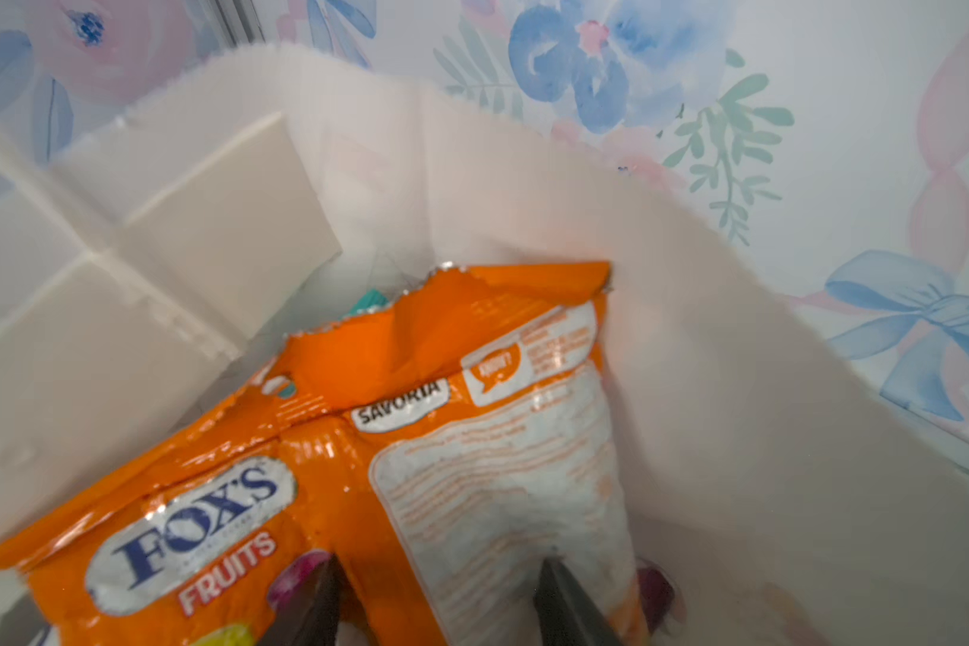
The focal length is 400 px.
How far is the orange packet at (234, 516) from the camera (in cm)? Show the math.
Real span ≈ 12.9 cm
Edge pixels: (4, 541), (616, 477)
Span in pixels = √((616 - 4)² + (541 - 477)²) = 615 px
Depth = focal length · real span / span in pixels = 400 · 12.9 / 615 = 8.4 cm
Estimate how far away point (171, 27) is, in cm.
41.8
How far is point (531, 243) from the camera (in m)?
0.078
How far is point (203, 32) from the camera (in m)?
0.443
